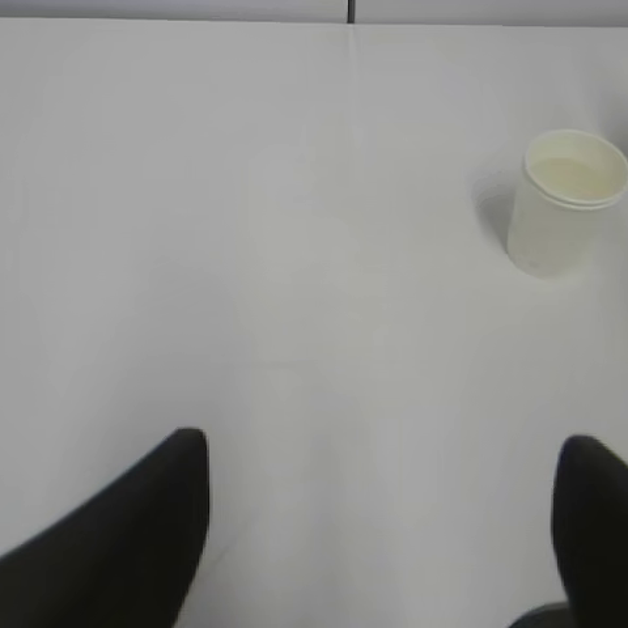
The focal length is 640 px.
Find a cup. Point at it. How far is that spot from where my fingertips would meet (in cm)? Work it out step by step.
Where the fingertips would meet: pixel (388, 462), depth ~ 12.0 cm
Cup: pixel (576, 175), depth ~ 41.4 cm
Ahead = object depth - fingertip depth = 41.4 - 12.0 = 29.4 cm
Right of the fingertips ~ 12.5 cm
Down from the fingertips ~ -10.7 cm
Distance = sqrt(ahead**2 + right**2 + down**2) = sqrt(29.4**2 + 12.5**2 + (-10.7)**2) = 33.7 cm
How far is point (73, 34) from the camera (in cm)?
61.5
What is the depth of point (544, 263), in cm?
45.3
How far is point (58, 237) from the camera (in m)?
0.45
